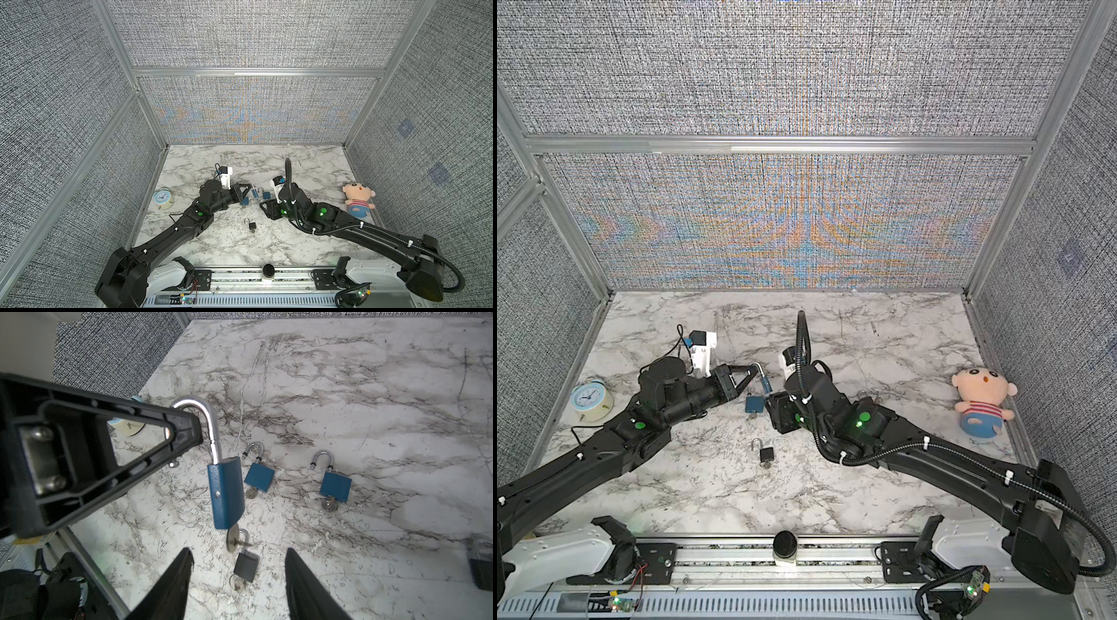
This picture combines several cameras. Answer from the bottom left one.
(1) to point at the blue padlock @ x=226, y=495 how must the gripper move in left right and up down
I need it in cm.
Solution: left by 0.6 / up by 2.9
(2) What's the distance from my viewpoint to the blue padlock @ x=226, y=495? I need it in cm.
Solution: 9.4
